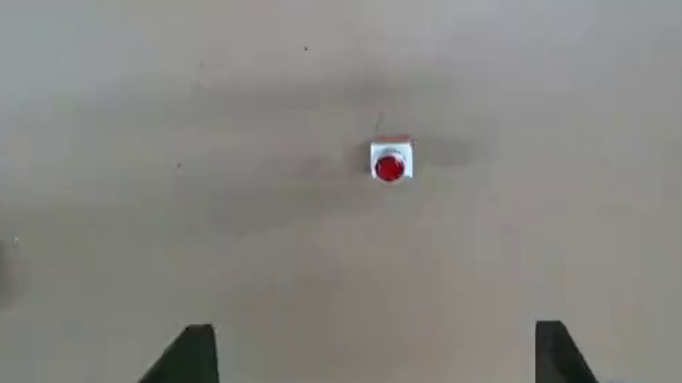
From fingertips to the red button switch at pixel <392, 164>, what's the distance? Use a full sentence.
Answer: From the end effector fingertips to the red button switch at pixel <392, 164> it is 0.342 meters.
